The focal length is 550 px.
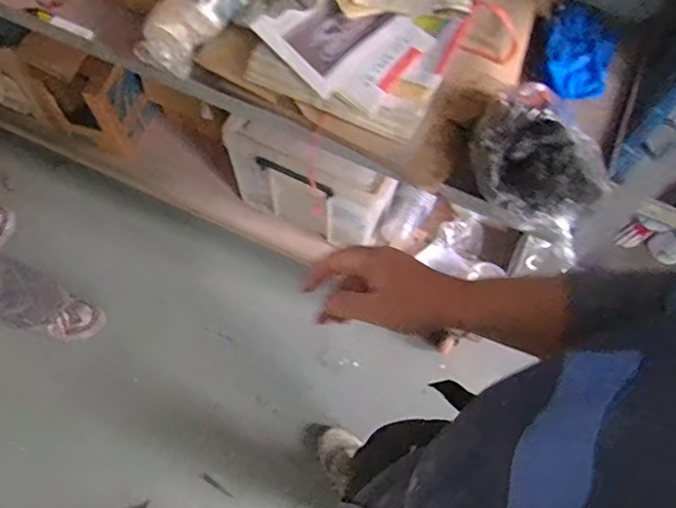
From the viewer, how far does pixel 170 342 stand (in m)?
1.40

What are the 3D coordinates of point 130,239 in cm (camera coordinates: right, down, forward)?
(-55.5, -3.8, 147.0)

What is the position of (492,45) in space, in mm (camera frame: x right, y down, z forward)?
(243, -328, 867)

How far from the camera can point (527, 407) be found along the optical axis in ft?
1.11

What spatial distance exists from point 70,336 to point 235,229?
481 mm

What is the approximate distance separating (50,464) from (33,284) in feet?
1.39

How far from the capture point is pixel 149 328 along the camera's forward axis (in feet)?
4.59

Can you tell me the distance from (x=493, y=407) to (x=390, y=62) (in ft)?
1.84

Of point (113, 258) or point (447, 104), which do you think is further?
point (113, 258)

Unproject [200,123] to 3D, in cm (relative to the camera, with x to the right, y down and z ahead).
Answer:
(-35.6, -33.6, 141.9)

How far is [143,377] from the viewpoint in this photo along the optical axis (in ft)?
4.50

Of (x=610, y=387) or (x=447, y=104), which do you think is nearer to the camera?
(x=610, y=387)

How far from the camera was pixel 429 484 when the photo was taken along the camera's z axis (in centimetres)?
37.0

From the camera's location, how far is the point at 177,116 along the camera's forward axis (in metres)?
1.40

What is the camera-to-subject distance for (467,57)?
2.749 feet

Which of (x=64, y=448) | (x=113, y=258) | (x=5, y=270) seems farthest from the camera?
(x=113, y=258)

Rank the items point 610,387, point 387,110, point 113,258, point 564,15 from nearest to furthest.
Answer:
1. point 610,387
2. point 387,110
3. point 564,15
4. point 113,258

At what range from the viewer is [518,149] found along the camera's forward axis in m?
0.73

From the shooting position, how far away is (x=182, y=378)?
1.39 meters

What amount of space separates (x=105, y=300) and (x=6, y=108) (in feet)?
1.77

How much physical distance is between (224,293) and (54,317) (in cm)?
41.1

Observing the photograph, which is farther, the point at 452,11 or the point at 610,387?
the point at 452,11

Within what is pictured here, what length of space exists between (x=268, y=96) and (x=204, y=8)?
155mm
